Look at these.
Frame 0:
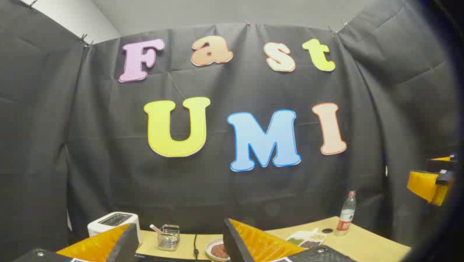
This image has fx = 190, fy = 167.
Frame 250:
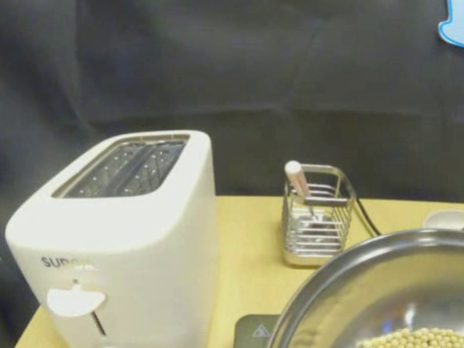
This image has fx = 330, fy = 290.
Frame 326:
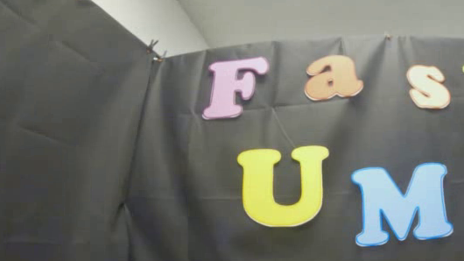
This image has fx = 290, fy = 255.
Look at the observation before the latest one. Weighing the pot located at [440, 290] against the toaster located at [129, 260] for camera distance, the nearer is the toaster.
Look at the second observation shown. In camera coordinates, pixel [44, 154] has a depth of 54.6 cm.
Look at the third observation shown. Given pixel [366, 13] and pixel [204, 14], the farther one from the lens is pixel [204, 14].
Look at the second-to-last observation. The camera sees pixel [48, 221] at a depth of 17.4 cm.
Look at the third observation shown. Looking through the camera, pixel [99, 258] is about 93.1 cm away.
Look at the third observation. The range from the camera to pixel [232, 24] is 287.8 cm.
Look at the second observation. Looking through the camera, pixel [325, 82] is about 52.6 cm away.
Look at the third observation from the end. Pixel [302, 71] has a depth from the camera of 109.8 cm.
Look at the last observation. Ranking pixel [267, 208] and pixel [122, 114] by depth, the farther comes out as pixel [122, 114].
